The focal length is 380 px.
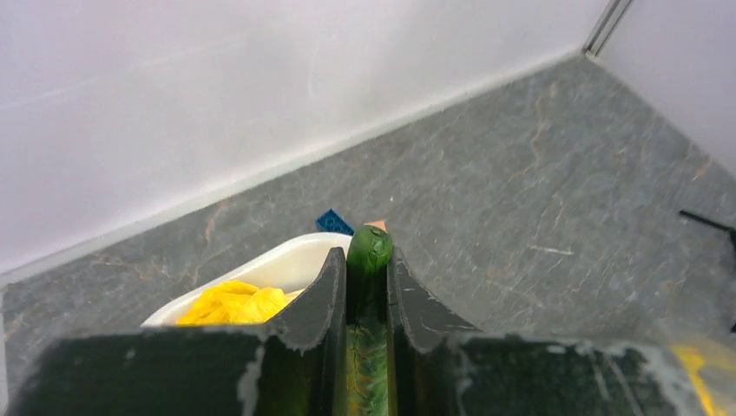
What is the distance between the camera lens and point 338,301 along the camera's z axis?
93 mm

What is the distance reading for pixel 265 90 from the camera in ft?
1.668

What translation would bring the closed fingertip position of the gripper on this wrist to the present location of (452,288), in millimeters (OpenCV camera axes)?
(113, 94, 382)

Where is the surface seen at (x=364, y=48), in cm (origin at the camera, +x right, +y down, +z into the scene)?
(-1.3, -22.9, 53.3)

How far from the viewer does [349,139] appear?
655 millimetres

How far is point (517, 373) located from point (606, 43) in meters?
0.950

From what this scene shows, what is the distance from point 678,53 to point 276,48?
2.307ft

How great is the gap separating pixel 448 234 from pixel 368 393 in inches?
18.35

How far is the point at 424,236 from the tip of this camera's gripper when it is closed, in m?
0.427

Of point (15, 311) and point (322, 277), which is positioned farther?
point (15, 311)

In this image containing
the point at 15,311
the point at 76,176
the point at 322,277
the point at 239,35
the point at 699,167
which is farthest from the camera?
the point at 699,167

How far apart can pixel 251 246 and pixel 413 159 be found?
296 mm

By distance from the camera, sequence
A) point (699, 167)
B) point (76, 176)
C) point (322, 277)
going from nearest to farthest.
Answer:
point (322, 277), point (76, 176), point (699, 167)

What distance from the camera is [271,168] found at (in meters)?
0.622

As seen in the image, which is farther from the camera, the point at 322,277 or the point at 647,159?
the point at 647,159

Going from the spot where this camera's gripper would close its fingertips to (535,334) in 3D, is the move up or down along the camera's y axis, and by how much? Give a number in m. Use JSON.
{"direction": "down", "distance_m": 0.150}

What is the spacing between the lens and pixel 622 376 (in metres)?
0.031

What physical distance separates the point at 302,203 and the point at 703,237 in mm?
625

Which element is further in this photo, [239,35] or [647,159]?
[647,159]

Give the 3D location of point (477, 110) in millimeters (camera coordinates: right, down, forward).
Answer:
(192, -182, 692)

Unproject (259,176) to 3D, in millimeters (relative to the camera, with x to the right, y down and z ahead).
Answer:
(-189, -54, 615)

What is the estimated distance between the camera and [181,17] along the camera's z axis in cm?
38.6

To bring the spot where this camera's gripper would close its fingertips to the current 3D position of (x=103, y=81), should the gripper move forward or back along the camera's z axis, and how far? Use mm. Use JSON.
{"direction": "forward", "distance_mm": 248}

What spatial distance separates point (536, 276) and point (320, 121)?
407mm

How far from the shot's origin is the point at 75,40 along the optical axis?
35.7 centimetres

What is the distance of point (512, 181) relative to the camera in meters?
0.618

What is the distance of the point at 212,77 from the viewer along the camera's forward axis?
1.494 ft
